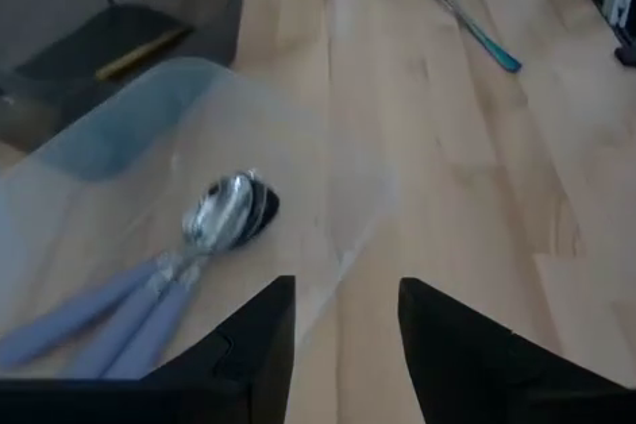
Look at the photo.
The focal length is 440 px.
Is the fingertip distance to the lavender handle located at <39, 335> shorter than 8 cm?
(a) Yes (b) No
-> b
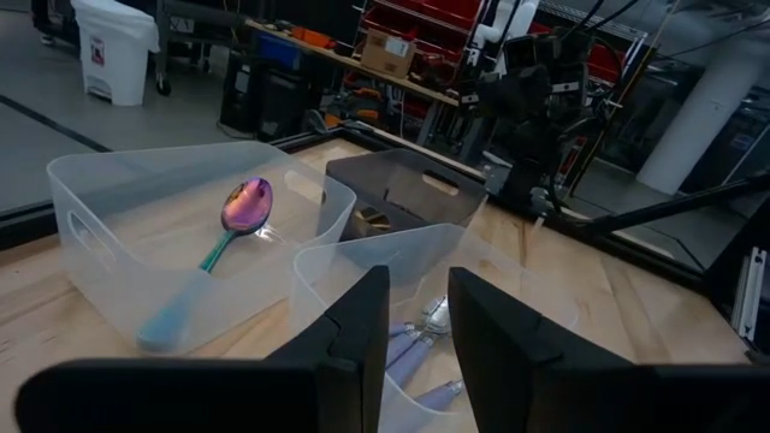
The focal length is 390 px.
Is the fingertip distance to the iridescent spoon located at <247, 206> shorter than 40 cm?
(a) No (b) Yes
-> b
